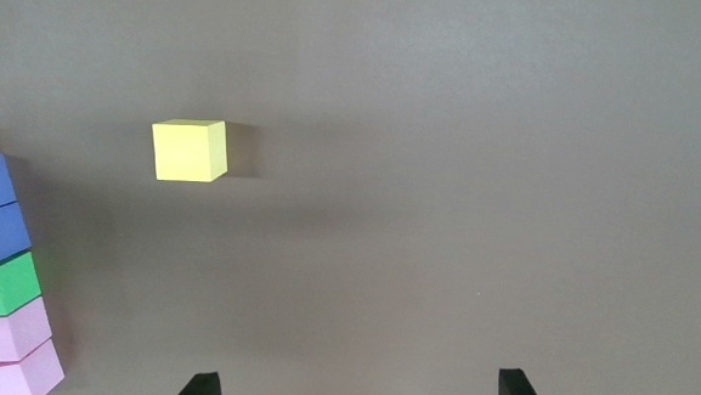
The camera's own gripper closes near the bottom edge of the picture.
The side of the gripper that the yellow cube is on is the left.
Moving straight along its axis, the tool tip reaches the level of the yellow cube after 36.2 centimetres.
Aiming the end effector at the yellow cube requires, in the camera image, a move up.
